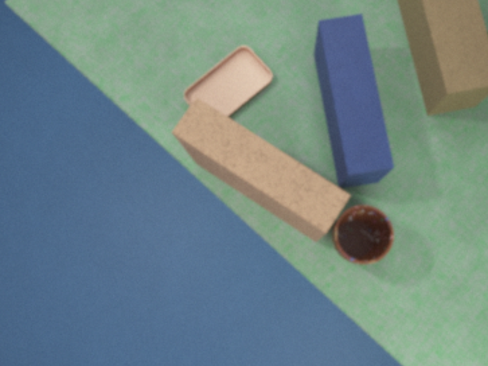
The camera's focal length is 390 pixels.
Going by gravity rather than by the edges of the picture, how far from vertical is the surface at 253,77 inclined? ~90°
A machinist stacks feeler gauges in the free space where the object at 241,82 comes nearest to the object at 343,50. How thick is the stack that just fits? ~73 mm
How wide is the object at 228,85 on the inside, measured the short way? ~74 mm
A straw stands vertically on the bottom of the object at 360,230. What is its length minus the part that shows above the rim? ~71 mm
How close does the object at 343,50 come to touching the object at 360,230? ~40 mm
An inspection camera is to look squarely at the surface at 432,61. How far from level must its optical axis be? ~2°
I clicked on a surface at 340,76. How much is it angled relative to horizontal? ~0°
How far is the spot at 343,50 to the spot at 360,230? ~260 mm
